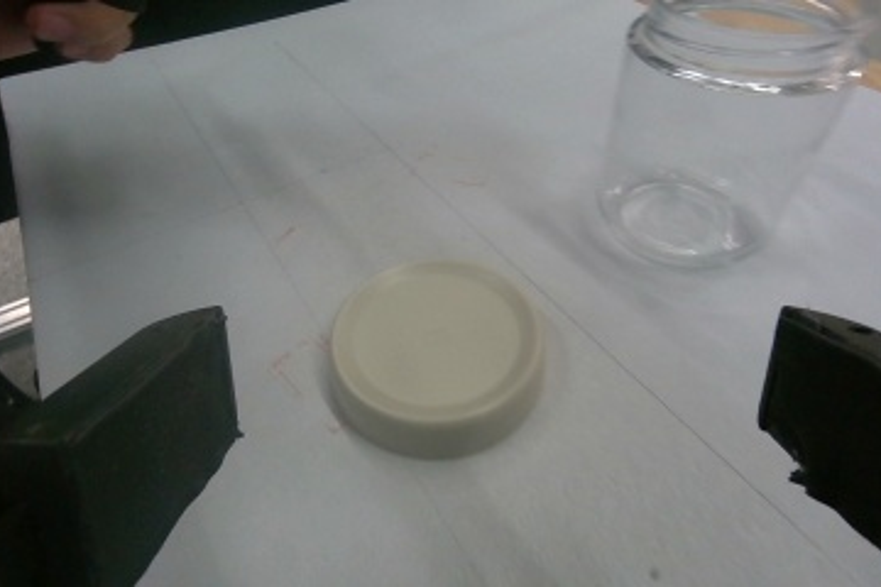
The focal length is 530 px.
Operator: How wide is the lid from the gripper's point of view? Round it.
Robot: 8 cm
